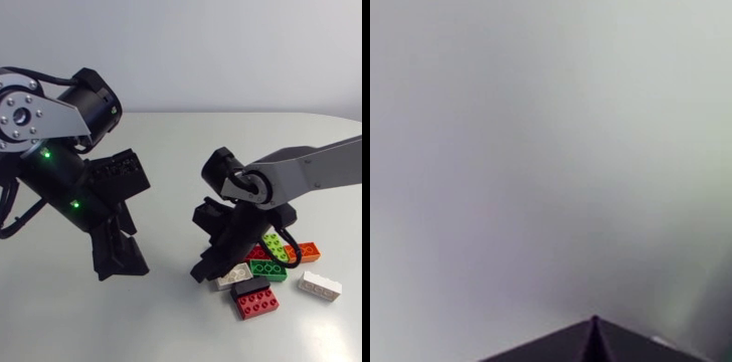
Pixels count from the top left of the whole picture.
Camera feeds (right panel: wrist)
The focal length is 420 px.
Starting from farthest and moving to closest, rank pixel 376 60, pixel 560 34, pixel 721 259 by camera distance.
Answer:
1. pixel 376 60
2. pixel 560 34
3. pixel 721 259

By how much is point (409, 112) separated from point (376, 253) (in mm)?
56

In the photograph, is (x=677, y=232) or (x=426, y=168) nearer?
(x=677, y=232)

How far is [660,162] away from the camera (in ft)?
0.395

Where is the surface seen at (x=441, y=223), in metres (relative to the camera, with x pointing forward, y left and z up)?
(0.146, 0.039, -0.014)

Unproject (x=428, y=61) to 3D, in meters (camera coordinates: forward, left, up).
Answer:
(0.155, 0.048, 0.046)

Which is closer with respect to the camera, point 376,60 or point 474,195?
point 474,195

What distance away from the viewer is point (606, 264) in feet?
0.406

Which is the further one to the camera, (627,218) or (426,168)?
(426,168)

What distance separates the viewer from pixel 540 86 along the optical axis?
5.37 inches

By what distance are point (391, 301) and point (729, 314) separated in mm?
122

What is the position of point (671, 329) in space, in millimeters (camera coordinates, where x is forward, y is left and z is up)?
(115, -35, -43)

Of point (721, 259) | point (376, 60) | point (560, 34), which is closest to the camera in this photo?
point (721, 259)

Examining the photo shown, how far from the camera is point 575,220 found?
0.128 m

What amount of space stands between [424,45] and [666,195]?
10.8 centimetres

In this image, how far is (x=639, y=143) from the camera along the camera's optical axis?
0.123m

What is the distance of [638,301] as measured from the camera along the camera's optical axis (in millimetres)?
119

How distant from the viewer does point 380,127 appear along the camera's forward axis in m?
0.161

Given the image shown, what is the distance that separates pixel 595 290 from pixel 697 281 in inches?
1.21

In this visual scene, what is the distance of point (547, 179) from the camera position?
133 mm

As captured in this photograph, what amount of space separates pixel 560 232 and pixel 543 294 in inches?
0.80

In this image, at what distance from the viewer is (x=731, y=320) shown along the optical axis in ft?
0.358
